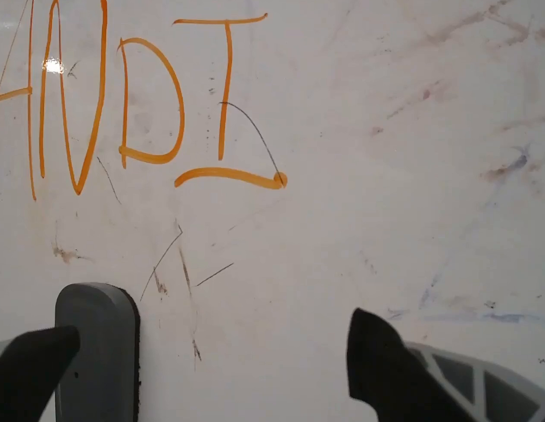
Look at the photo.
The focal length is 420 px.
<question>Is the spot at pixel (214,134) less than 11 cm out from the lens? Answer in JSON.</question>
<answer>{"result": false}</answer>
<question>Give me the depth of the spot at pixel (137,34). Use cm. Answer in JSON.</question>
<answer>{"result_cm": 25.5}</answer>
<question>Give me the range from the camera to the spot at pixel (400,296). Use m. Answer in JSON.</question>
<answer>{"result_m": 0.200}</answer>
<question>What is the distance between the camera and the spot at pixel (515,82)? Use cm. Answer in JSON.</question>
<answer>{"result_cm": 18.1}</answer>
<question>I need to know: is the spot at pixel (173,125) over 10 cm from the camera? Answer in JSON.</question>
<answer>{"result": true}</answer>
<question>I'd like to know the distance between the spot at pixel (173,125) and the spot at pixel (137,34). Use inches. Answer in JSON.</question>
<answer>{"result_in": 2.7}</answer>
